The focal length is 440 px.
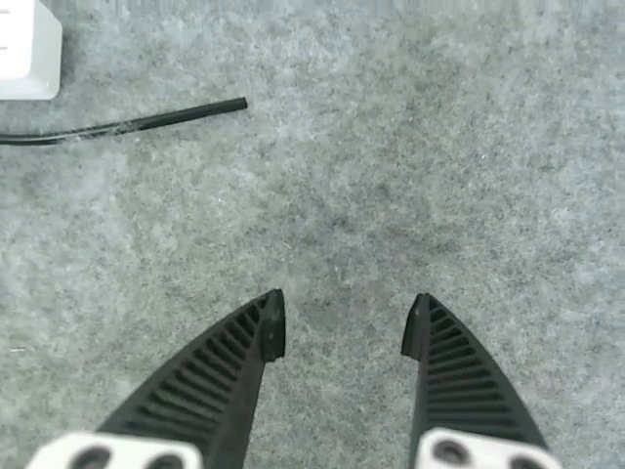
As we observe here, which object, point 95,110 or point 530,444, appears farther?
point 95,110

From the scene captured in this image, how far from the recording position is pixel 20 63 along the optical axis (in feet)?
0.45

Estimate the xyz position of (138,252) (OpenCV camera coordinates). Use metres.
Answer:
(-0.060, 0.008, 0.156)

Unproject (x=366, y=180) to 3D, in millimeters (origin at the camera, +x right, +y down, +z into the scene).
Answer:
(22, -19, 163)

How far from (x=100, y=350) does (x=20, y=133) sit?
0.264 feet

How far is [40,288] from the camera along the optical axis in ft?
0.50

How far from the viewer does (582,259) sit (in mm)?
167

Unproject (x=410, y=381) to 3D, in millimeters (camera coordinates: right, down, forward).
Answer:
(37, 54, 160)

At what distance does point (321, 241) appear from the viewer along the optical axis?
0.527 ft

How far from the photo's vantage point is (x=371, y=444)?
15.7 cm

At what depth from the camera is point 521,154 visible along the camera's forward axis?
0.17 meters

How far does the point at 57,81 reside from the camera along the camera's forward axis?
5.99 inches

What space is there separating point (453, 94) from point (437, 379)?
0.11 m

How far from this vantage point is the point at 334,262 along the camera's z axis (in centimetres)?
16.1

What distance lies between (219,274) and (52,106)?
83 millimetres

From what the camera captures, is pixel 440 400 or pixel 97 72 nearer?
pixel 440 400

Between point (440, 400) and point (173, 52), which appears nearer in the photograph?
point (440, 400)

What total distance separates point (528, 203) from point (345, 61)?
3.43 inches

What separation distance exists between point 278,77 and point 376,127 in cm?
4.0

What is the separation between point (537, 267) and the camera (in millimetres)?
166

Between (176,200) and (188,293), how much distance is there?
3.3 cm
